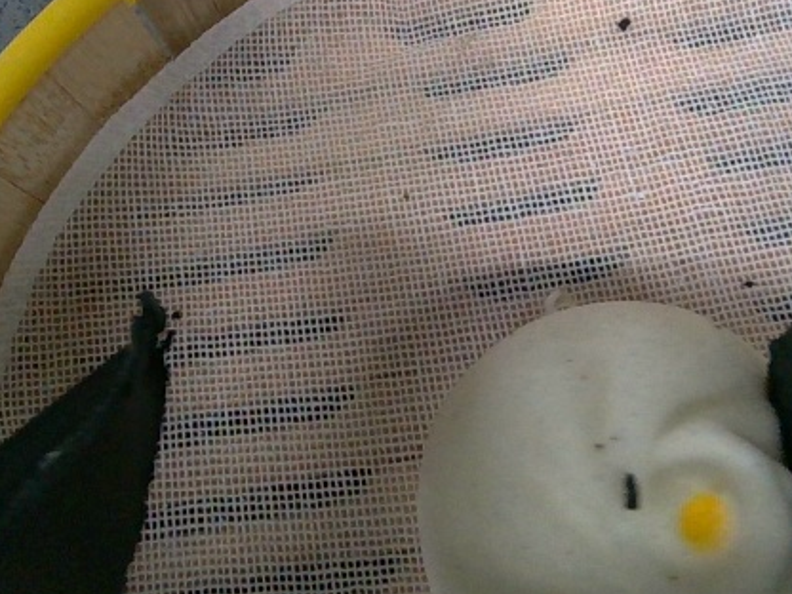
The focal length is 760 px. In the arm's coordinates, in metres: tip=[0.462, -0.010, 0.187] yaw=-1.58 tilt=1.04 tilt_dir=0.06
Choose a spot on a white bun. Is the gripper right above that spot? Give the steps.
White bun: pixel (640, 480)
Going straight down, the gripper lands at: (457, 363)
Error right in the picture ≈ 0.019 m
Error up in the picture ≈ -0.017 m
Picture right, in the arm's axes = (cos(yaw), sin(yaw)) = (cos(-1.58), sin(-1.58)) = (-0.009, -1.000)
Picture up, in the arm's axes = (-sin(yaw), cos(yaw)) = (1.000, -0.009)
Move = error right × picture right + error up × picture up = 0.019 × (-0.009, -1.000) + (-0.017) × (1.000, -0.009) = (-0.017, -0.019) m
Goal = tip + move = (0.462, -0.010) + (-0.017, -0.019) = (0.445, -0.029) m
Distance to move = √((-0.017)² + (-0.019)²) = 0.025 m
Lined up (within 0.02 m)? 0.025 ≥ 0.02, so no
